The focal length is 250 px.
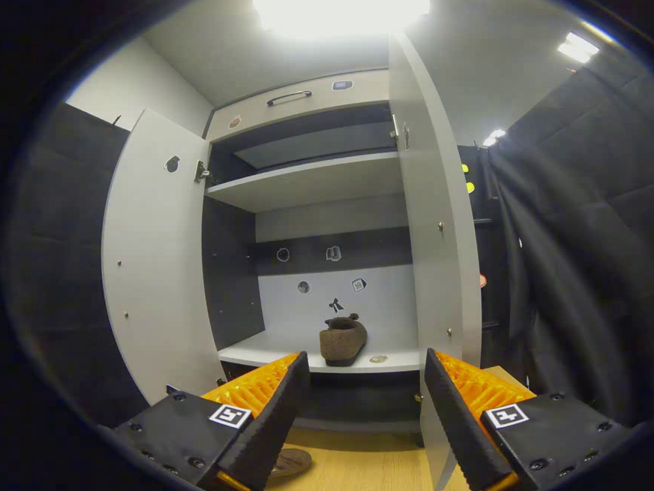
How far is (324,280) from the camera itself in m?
0.767

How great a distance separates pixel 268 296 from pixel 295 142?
0.576 meters

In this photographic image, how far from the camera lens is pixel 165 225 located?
0.433 metres

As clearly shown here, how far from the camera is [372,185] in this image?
63.5 centimetres

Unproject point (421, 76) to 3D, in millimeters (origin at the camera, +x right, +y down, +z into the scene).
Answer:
(78, -184, 161)

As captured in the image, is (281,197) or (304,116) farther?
(281,197)

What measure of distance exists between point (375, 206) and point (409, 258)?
0.216 meters

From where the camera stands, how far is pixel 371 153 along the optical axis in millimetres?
716

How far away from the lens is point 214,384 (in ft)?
1.459

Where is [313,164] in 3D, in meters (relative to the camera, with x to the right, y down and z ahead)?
(-0.035, -0.201, 0.500)

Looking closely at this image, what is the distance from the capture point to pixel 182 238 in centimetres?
48.6

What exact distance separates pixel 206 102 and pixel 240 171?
311 mm

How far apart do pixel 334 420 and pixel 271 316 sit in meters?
0.466

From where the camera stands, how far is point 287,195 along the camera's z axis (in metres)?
0.683

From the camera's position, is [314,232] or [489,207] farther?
[489,207]

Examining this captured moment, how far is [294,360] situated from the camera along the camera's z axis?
0.440ft

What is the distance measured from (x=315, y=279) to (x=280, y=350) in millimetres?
295

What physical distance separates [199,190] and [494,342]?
1375mm

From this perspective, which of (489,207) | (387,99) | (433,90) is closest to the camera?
(433,90)

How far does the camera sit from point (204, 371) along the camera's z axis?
1.430 ft

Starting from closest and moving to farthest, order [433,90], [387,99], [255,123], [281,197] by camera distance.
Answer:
[433,90] < [387,99] < [255,123] < [281,197]

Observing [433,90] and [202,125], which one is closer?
[433,90]

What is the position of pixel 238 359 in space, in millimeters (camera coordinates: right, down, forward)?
(-221, 297, 483)
